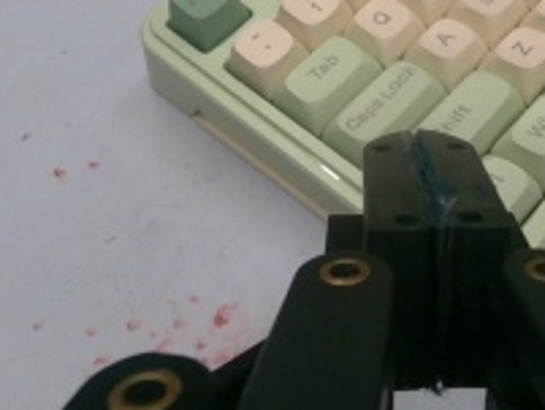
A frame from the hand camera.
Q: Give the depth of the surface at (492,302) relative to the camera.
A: 8.0 cm
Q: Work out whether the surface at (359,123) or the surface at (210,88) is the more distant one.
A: the surface at (210,88)
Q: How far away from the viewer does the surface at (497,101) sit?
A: 14.2 cm
